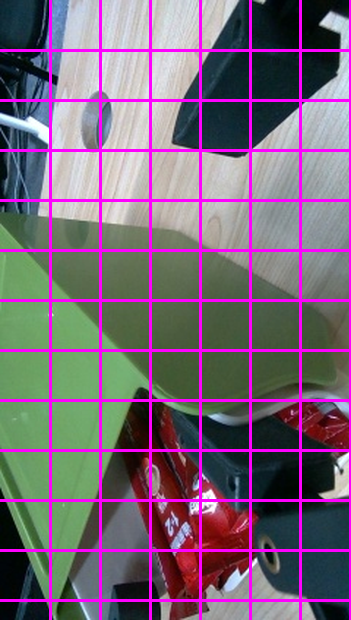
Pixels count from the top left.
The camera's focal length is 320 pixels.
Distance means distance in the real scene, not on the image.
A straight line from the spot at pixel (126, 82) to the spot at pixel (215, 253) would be 16.9cm long.
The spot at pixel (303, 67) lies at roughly 6.7cm from the camera.
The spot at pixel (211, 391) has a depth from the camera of 8.0cm.
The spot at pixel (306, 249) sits 17.3cm from the camera.
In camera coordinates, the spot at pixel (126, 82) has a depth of 25.6cm.
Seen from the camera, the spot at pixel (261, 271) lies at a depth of 19.3cm.
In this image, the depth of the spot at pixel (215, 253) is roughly 20.9cm.
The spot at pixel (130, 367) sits 7.9cm from the camera.
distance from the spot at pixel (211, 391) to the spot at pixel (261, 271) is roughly 12.9cm
